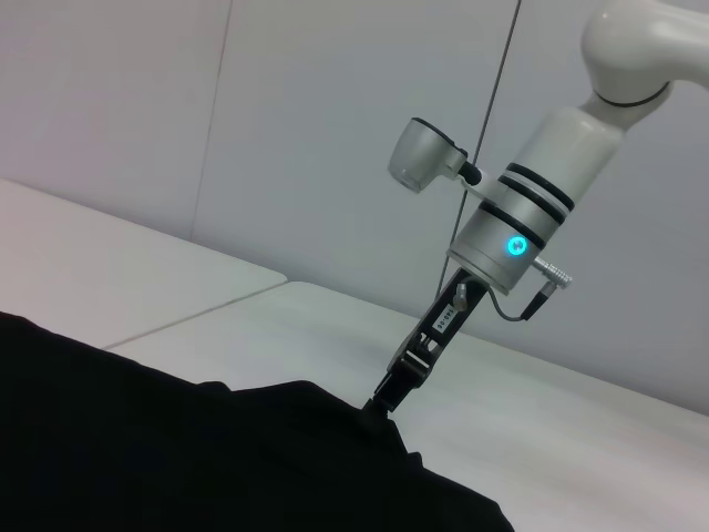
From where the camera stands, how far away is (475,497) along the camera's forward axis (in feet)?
1.44

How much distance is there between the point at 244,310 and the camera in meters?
0.70

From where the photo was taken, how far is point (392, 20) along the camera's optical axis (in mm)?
753

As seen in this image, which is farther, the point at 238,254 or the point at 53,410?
the point at 238,254

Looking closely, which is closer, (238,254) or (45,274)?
(45,274)

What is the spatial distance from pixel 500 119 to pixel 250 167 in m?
0.31

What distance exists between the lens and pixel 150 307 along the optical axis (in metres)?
0.65

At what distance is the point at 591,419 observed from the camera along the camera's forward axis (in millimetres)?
639

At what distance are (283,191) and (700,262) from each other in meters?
0.47

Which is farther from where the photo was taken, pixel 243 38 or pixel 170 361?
pixel 243 38

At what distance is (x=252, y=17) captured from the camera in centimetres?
79.6

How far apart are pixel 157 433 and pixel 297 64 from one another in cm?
50.4

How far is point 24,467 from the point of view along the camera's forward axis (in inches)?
14.86

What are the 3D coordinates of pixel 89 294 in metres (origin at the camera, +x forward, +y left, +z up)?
(0.647, 0.245, -0.024)

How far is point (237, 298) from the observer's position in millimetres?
731

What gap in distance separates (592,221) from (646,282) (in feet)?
0.29

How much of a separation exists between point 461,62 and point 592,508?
0.47 meters

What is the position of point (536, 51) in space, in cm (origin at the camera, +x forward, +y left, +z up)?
(71.8, -20.0, 23.0)

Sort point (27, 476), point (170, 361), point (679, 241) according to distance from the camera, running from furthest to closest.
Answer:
point (679, 241) > point (170, 361) > point (27, 476)

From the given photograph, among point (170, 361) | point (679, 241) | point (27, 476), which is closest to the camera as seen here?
point (27, 476)

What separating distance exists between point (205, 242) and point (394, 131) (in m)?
0.29

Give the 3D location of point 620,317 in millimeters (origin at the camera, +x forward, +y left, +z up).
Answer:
(752, -302, -54)

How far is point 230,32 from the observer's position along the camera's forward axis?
31.81 inches
